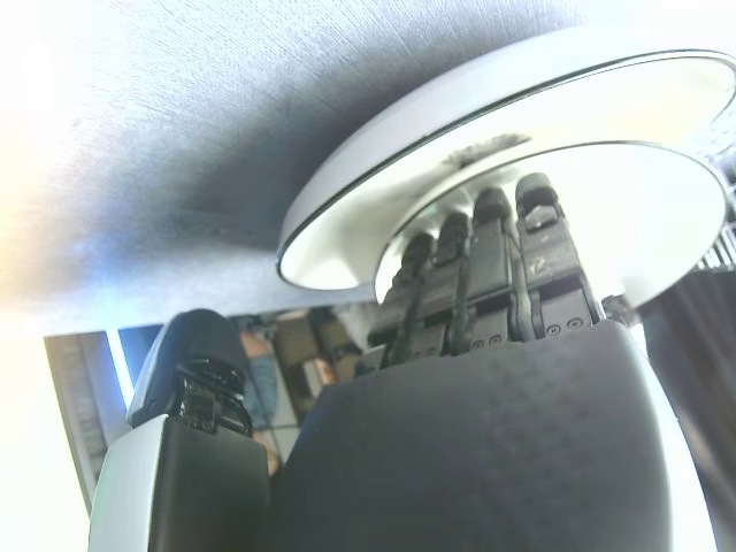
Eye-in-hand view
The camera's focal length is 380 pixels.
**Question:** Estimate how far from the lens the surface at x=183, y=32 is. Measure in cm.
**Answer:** about 7.1 centimetres

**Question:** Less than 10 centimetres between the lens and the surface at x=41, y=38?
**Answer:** yes

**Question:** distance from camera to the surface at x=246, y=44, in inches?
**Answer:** about 3.1 inches

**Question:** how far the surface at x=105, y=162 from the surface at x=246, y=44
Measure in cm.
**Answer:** about 5.0 centimetres

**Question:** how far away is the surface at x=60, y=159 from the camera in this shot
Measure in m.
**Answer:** about 0.089 metres

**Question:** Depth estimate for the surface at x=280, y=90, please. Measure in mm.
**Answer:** about 94 millimetres

